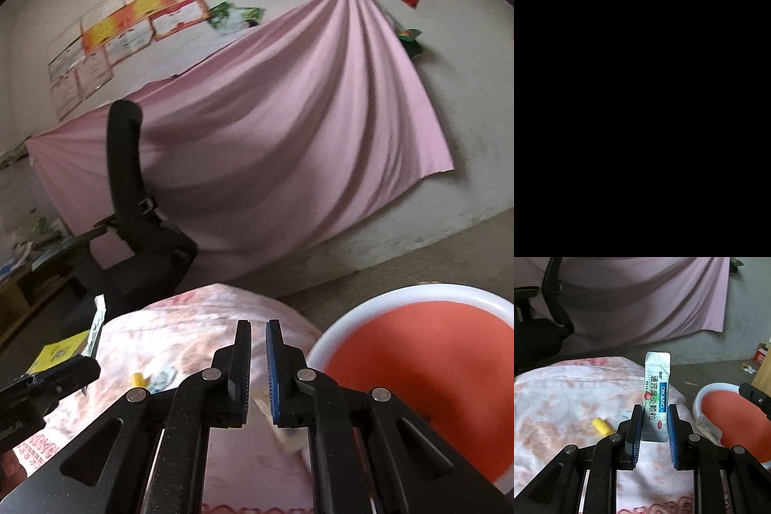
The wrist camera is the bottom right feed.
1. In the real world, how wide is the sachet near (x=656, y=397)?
roughly 2.0 centimeters
